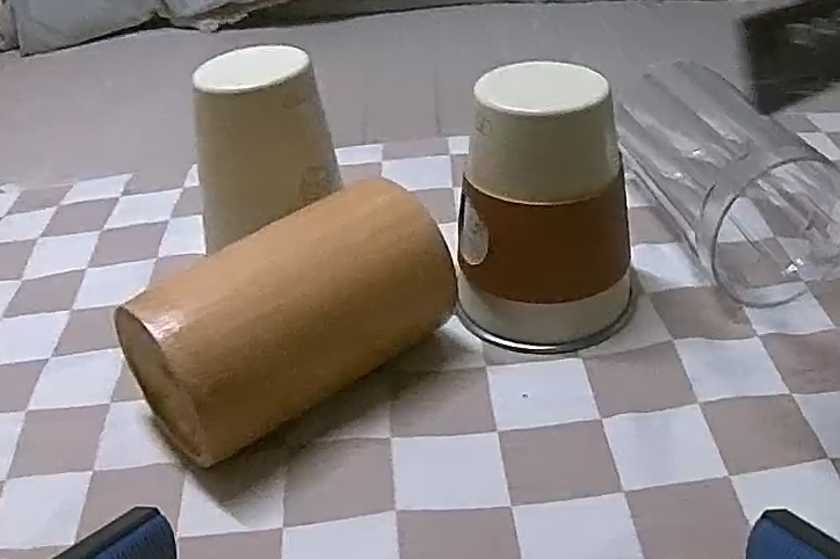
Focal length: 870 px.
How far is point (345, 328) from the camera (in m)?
0.318
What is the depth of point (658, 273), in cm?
39.9
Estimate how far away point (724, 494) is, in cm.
29.1
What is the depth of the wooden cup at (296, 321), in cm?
32.3
